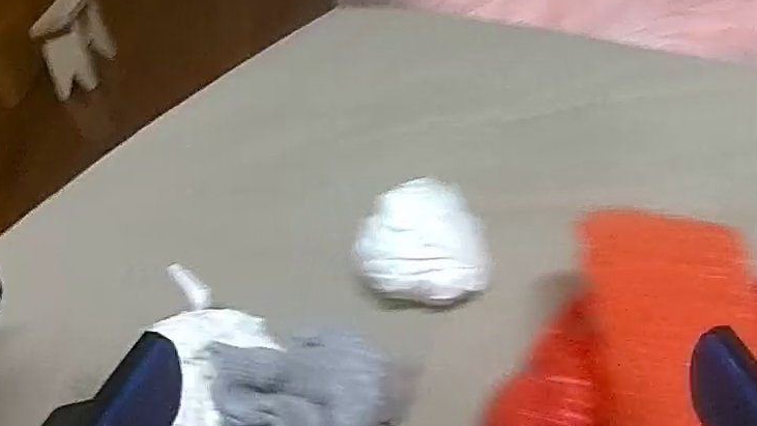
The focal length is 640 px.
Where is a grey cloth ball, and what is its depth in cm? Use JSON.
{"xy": [301, 405], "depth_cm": 18.6}
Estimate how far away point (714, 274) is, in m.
0.192
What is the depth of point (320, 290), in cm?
28.3
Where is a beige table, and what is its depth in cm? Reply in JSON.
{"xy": [270, 172], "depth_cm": 36.8}
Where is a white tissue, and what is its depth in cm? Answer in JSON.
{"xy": [195, 351], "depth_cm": 21.2}
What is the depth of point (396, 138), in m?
0.378
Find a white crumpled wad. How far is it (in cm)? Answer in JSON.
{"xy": [426, 242], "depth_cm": 24.9}
